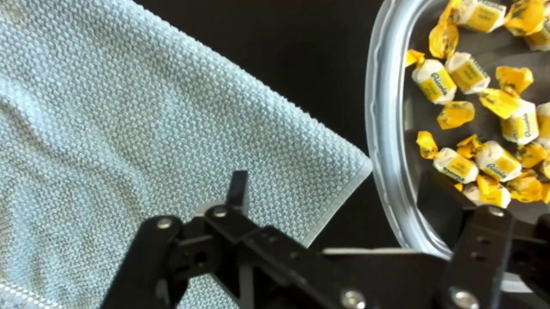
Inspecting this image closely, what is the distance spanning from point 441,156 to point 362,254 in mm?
121

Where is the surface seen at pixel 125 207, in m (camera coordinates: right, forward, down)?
(-0.115, 0.241, 0.040)

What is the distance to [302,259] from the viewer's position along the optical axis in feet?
0.286

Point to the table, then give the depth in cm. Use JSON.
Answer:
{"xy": [275, 51], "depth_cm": 18.9}

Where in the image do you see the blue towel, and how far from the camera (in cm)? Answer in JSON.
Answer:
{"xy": [180, 141], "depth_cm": 21.6}

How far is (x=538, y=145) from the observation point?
0.592ft

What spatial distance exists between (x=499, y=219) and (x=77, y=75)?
0.246m

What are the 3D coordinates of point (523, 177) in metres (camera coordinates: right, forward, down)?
(0.147, 0.189, 0.013)

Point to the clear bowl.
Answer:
(389,129)

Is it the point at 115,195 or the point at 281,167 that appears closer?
the point at 281,167

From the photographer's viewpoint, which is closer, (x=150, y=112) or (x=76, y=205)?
(x=150, y=112)

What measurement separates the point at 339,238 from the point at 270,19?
15.3 centimetres

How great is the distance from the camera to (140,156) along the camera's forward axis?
0.222 m

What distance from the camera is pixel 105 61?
0.671ft

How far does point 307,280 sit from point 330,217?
0.475ft

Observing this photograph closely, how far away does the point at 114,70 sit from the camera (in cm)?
20.6

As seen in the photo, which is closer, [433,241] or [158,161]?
[433,241]

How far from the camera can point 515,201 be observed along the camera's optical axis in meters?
0.198

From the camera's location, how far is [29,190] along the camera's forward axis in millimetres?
244

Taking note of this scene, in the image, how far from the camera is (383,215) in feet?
0.709
